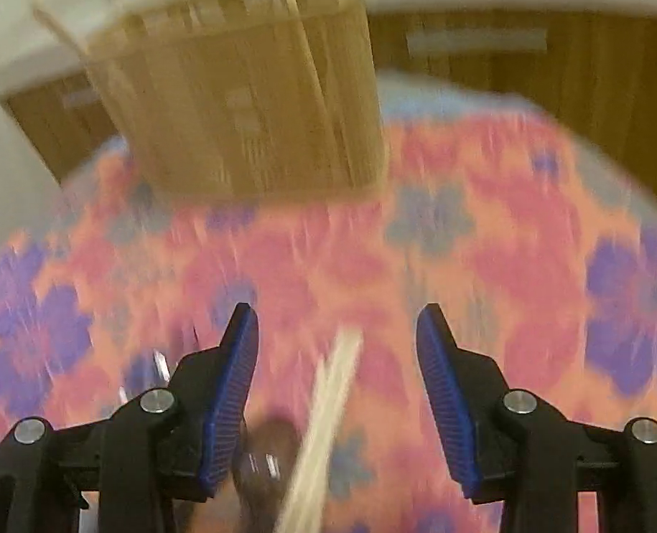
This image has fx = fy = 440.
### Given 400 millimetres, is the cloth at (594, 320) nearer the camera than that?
yes

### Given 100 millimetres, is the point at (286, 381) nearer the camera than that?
no

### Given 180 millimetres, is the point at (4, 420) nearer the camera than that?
no

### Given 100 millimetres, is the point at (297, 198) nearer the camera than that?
no

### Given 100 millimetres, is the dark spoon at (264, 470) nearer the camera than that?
no

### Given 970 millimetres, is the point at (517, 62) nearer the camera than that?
yes

